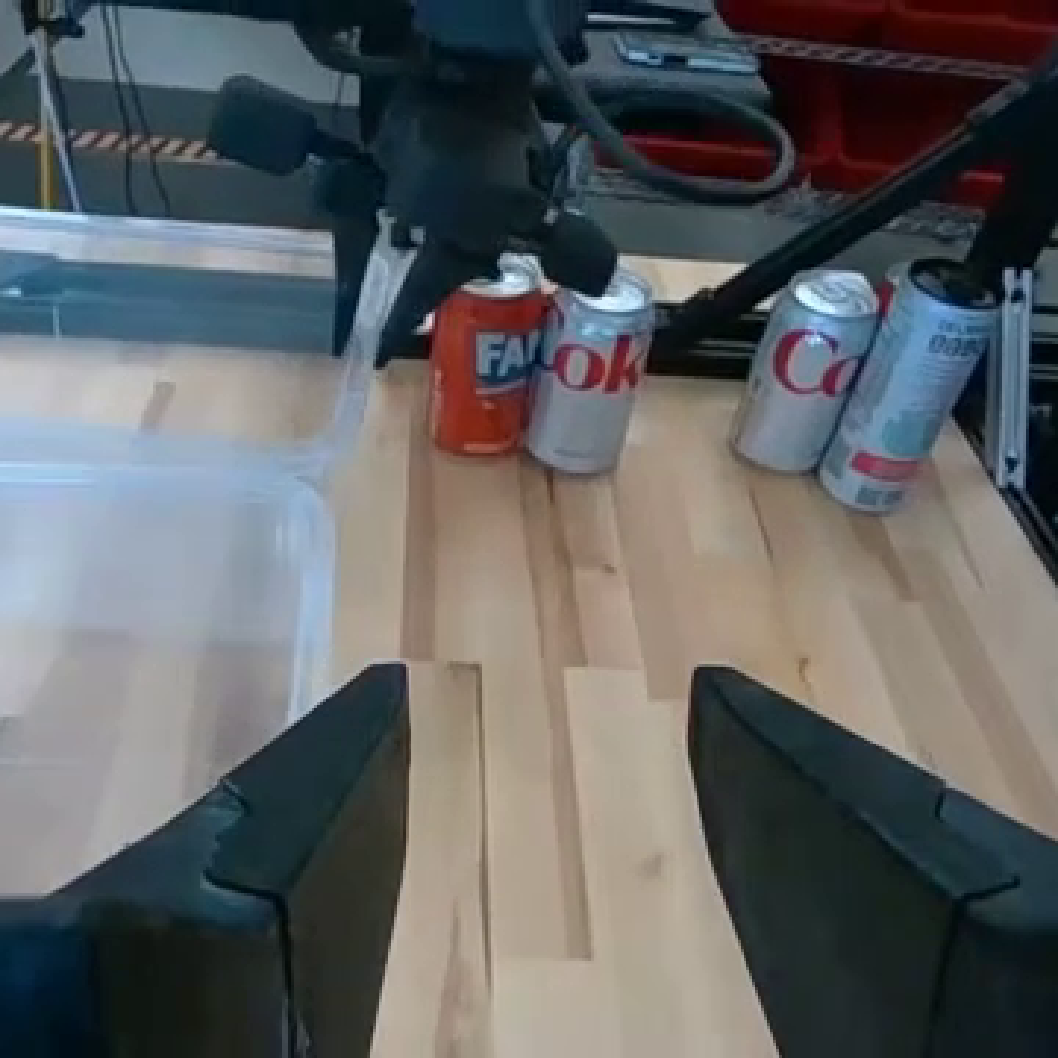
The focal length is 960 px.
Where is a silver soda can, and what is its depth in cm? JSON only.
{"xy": [938, 333], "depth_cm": 53.4}
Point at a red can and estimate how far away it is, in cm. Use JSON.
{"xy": [489, 327], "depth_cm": 55.1}
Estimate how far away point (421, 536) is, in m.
0.570
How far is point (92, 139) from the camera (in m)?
2.695
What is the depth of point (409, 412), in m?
0.654
